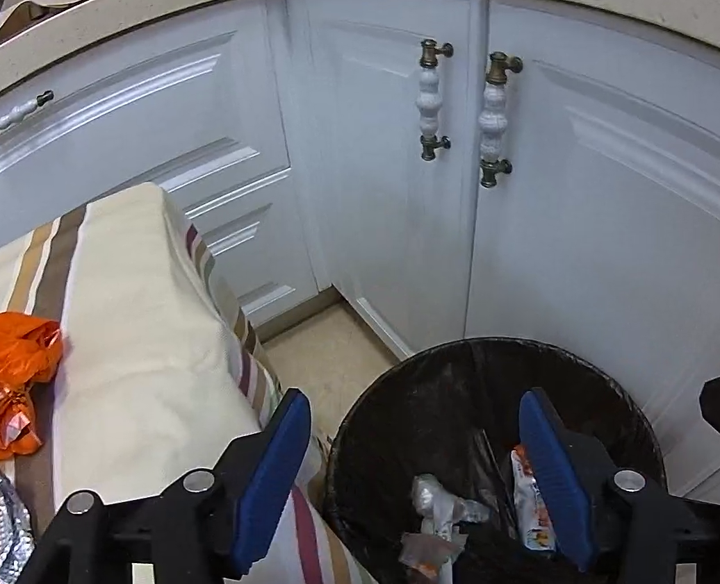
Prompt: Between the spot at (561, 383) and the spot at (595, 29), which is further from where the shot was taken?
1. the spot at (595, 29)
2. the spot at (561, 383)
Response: 2

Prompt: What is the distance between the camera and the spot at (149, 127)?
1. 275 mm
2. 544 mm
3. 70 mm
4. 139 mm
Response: 2

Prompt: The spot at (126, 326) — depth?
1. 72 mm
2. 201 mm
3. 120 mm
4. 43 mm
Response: 2

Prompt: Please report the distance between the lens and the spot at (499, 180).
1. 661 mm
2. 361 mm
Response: 2

